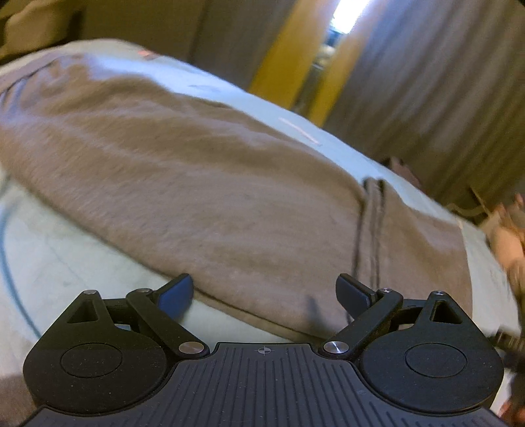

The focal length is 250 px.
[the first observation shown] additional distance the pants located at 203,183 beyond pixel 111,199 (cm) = 5.5
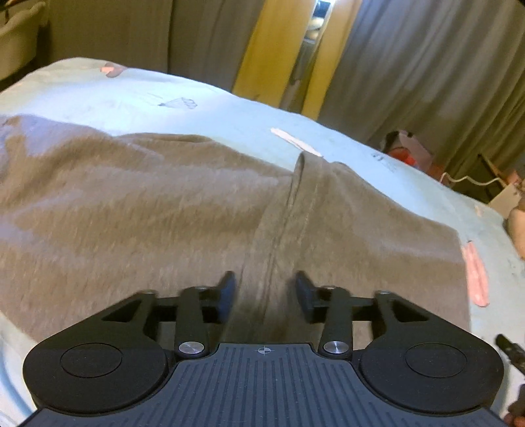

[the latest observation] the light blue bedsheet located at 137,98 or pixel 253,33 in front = light blue bedsheet located at 137,98
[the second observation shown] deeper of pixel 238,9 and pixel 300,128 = pixel 238,9
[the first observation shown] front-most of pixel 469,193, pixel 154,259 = pixel 154,259
